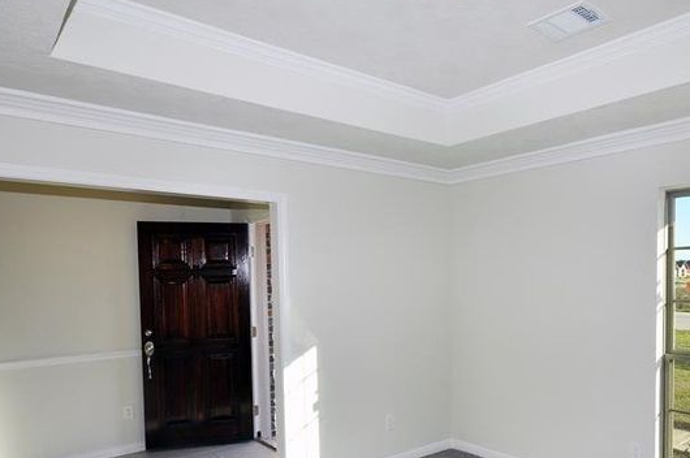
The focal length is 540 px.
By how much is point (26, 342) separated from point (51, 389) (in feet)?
1.44

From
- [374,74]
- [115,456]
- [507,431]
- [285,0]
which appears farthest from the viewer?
[115,456]

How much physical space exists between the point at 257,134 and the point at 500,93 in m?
1.63

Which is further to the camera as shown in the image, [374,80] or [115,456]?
[115,456]

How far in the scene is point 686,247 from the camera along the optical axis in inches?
125

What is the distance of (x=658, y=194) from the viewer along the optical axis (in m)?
3.26

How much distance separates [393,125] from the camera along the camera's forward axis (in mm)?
3649

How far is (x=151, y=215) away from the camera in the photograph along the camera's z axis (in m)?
5.46

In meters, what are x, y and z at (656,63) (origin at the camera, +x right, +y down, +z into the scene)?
(1.59, -0.85, 2.63)

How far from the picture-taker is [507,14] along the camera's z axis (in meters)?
2.56

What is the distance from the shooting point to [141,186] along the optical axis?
3503 millimetres

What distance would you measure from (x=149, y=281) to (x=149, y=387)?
0.97m

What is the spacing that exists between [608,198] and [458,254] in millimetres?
1530

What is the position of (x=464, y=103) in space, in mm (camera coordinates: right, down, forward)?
(839, -858, 3740)

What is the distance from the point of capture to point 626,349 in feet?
10.9

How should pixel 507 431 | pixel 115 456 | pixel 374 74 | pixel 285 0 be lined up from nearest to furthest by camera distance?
pixel 285 0, pixel 374 74, pixel 507 431, pixel 115 456

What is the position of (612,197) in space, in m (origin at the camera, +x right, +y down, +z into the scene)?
(1.85, -0.23, 3.51)

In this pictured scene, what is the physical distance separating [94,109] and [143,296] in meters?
2.30

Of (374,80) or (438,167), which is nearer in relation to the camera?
(374,80)

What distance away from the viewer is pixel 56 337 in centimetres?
498

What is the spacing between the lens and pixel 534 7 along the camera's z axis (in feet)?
8.12

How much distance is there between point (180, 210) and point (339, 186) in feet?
7.00
